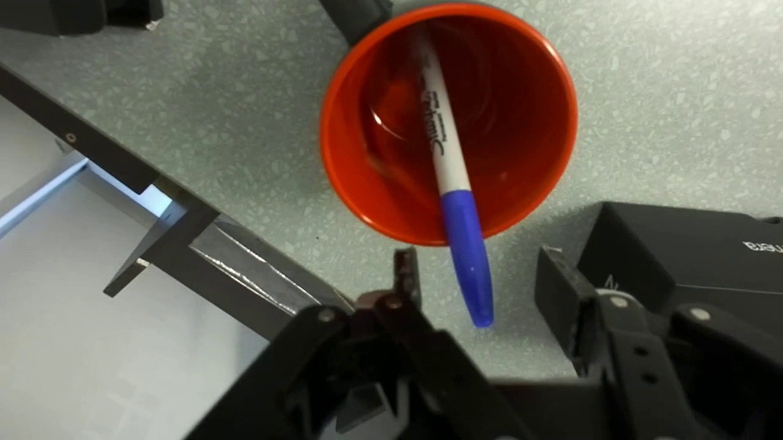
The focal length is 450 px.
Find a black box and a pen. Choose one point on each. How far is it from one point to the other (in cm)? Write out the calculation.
Black box: at (678, 255), depth ≈ 22.5 cm
Pen: at (457, 202), depth ≈ 16.9 cm
Difference across the image ≈ 12.0 cm
Depth difference = 22.5 - 16.9 = 5.6 cm
Total distance = √(difference across the image² + depth difference²) = √(12.0² + 5.6²) = 13.2 cm
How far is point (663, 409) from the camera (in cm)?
7.7
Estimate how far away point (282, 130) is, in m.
0.24
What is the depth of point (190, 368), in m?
0.71
